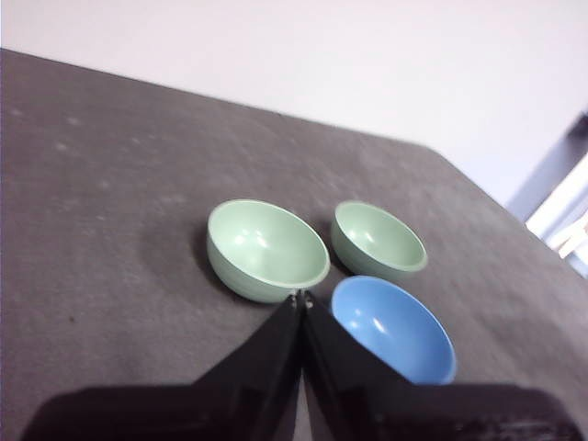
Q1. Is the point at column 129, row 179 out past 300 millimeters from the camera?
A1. Yes.

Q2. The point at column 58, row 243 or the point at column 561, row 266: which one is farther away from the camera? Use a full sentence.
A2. Ranking the point at column 58, row 243 and the point at column 561, row 266 by depth, the farther comes out as the point at column 561, row 266.

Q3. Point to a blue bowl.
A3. column 393, row 329

